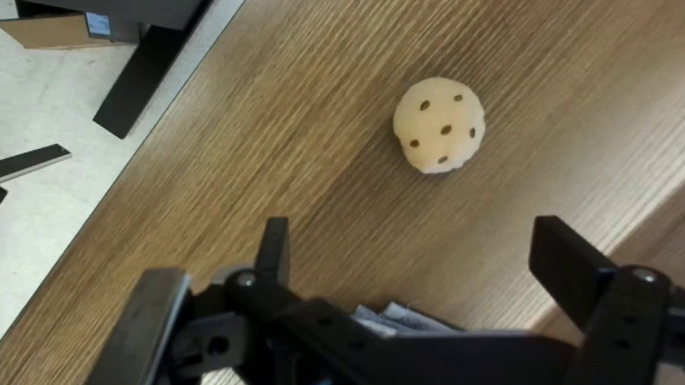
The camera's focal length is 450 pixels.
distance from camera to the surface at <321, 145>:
11.0 inches
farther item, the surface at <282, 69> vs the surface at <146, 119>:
the surface at <146, 119>
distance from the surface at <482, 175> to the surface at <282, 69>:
5.6 inches
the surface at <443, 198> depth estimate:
11.6 inches
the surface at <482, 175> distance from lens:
11.5 inches
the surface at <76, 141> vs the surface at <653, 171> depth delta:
25.9 inches
